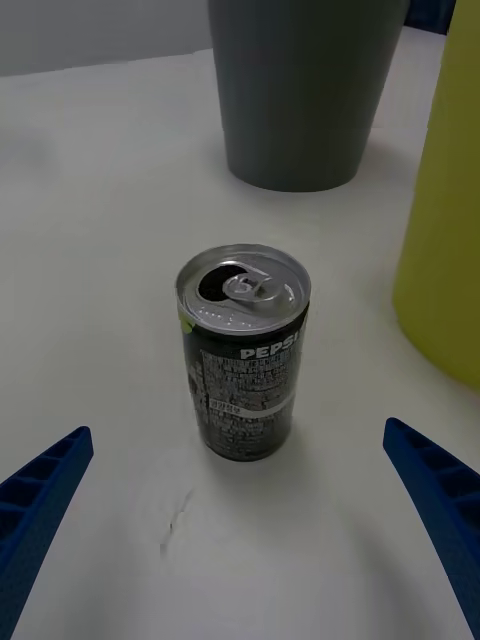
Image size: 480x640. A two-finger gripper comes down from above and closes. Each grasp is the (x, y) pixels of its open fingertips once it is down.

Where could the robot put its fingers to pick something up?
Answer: [[157, 332], [326, 340]]

